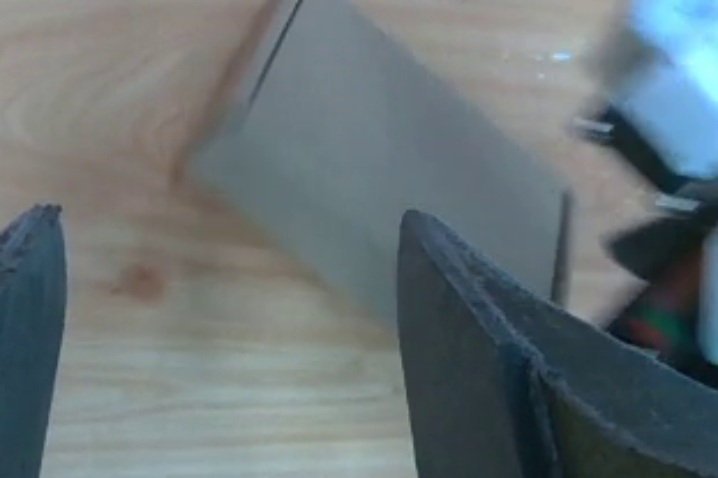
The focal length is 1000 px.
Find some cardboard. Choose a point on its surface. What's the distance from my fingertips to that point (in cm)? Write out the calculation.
Where the fingertips would meet: at (230, 228), depth ≈ 14.9 cm
Cardboard: at (340, 142), depth ≈ 33.3 cm
Forward = object depth − fingertip depth = 33.3 − 14.9 = 18.4 cm
Right of the fingertips ≈ 3.5 cm
Down from the fingertips ≈ -0.7 cm
Straight-line distance = √(forward² + right² + down²) = √(18.4² + 3.5² + (-0.7)²) = 18.7 cm
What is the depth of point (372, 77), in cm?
34.7
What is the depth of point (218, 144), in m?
0.333
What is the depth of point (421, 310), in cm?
13.2
